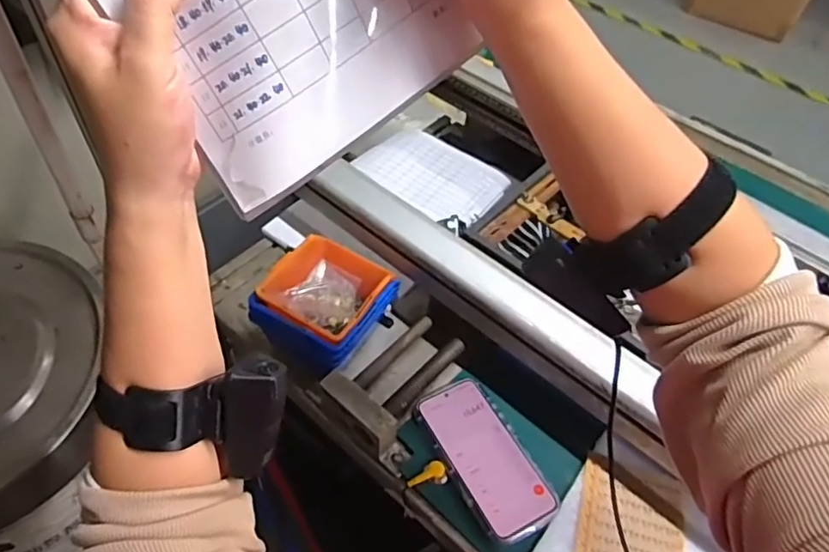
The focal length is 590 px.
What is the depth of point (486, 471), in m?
0.586
